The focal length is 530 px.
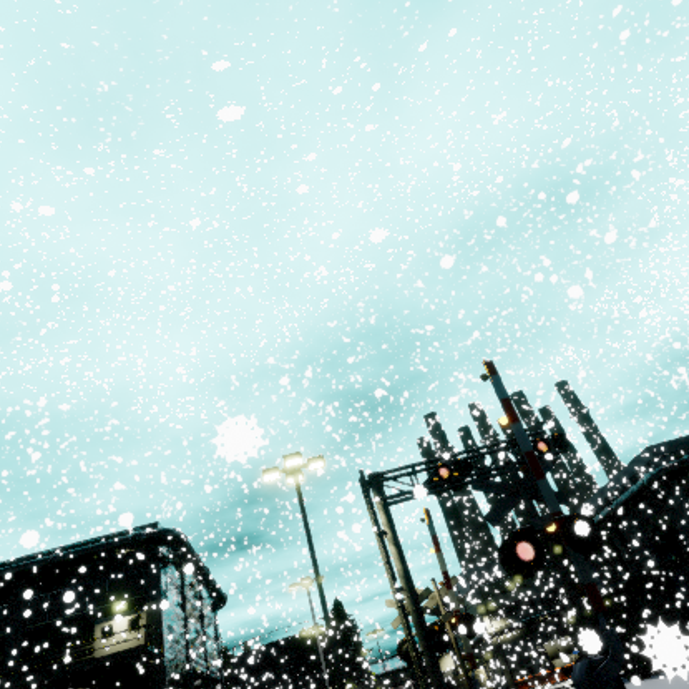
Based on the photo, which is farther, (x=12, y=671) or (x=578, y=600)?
(x=12, y=671)

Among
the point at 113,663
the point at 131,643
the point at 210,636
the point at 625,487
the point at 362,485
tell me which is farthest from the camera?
the point at 210,636

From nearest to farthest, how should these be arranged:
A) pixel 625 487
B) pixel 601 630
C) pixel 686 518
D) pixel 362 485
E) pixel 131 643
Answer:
1. pixel 601 630
2. pixel 362 485
3. pixel 131 643
4. pixel 686 518
5. pixel 625 487

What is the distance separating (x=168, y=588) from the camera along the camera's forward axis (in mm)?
38334

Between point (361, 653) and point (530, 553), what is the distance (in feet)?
247

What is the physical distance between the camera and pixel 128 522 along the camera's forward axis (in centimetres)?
613

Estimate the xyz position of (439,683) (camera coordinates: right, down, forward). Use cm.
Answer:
(283, 1027, 1836)

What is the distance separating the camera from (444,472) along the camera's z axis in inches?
839

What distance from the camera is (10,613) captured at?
33604mm

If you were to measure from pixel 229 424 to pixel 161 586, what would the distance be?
38.5 metres

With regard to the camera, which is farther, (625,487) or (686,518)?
(625,487)

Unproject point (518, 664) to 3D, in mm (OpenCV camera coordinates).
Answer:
(23102, 42247, 80161)

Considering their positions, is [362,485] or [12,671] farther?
[12,671]

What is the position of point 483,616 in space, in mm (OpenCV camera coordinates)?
(19313, 37564, 82816)

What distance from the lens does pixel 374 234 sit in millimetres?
5368

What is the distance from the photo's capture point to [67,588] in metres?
34.6

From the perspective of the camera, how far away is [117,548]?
3450 cm

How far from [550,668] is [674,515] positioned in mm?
40997

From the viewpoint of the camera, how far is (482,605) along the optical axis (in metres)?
83.6

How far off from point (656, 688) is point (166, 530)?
27.2 meters

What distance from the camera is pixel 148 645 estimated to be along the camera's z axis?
3050 cm

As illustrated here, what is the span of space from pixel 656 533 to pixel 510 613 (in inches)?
1908

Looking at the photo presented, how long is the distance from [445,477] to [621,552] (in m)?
31.5
